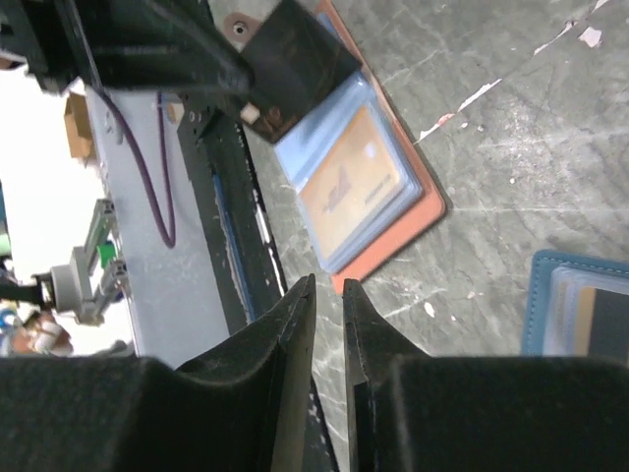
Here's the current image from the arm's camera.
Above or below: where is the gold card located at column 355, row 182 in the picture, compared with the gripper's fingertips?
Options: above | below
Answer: above
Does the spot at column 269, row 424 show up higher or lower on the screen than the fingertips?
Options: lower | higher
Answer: lower
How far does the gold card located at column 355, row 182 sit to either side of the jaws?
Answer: 12 millimeters right
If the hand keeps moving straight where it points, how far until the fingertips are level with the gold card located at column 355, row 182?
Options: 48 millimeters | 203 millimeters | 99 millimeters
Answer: 99 millimeters
